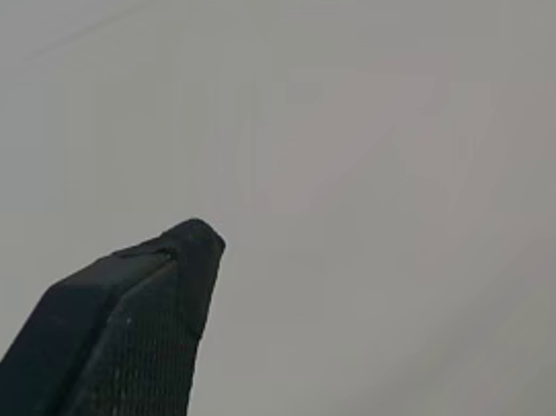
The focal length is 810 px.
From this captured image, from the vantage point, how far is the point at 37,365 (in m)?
0.070

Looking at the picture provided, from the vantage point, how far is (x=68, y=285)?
0.267 ft

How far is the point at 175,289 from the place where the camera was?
9.0cm

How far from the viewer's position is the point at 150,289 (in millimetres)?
83

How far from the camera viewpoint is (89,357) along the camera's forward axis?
7.1 cm

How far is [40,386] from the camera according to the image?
6.8 centimetres
